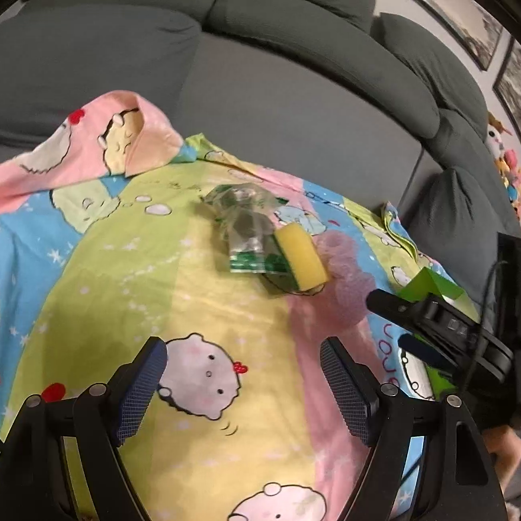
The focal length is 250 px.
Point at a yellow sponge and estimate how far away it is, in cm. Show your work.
Pixel: (294, 241)
Edge pixels: (286, 224), (315, 286)
Span in pixels = √((315 − 286)² + (286 − 224)²) = 68 px
Real span ≈ 6.4 cm
Distance from the camera = focal length × real span / span in pixels = 250 × 6.4 / 68 = 23.5 cm
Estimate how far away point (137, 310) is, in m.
0.199
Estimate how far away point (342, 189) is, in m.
0.626
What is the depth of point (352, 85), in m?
0.461
